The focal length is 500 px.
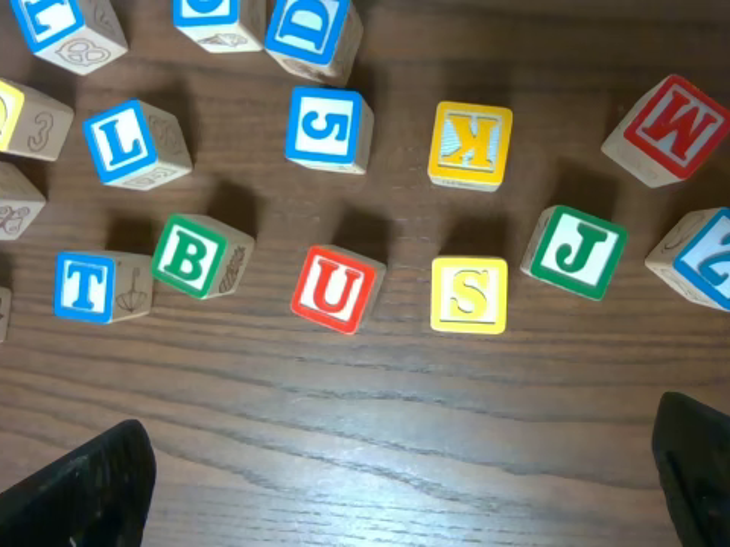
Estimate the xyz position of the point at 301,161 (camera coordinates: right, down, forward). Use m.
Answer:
(-0.026, -0.047, 0.210)

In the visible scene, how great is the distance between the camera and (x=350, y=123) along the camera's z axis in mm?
202

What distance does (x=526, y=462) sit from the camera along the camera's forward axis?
226 mm

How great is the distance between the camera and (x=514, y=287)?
22.2 cm

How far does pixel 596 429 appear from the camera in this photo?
0.219m

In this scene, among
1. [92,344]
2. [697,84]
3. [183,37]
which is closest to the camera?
[697,84]

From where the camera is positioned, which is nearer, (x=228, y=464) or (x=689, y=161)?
(x=689, y=161)

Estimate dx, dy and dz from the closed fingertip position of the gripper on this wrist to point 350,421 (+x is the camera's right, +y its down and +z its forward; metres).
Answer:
(-0.011, 0.038, 0.146)

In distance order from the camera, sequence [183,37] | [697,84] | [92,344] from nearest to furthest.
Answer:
1. [697,84]
2. [183,37]
3. [92,344]

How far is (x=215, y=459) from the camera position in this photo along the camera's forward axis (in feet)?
0.841

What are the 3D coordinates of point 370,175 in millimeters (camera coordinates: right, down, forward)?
(3, -46, 232)

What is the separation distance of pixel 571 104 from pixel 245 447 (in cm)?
22.6

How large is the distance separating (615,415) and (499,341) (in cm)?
6.1

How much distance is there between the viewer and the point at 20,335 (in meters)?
0.274

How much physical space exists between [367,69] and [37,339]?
0.225m

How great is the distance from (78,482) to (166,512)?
21.8cm

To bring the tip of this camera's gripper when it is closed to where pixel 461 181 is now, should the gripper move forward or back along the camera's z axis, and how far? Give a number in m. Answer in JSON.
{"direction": "forward", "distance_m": 0.105}

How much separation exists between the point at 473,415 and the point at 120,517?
17.2 centimetres

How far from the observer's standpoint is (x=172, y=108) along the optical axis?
249 mm

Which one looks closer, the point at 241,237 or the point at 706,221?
the point at 706,221

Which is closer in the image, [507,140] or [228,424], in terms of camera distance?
[507,140]

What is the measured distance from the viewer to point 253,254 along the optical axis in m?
0.245

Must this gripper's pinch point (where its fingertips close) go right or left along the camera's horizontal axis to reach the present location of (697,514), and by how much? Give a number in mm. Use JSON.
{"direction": "right", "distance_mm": 52}

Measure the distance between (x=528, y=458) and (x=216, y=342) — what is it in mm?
161

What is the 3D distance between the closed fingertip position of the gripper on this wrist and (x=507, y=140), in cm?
13.9

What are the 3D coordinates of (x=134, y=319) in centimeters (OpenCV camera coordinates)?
(-11.9, 2.4, 26.0)

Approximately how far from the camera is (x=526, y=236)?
22.0cm
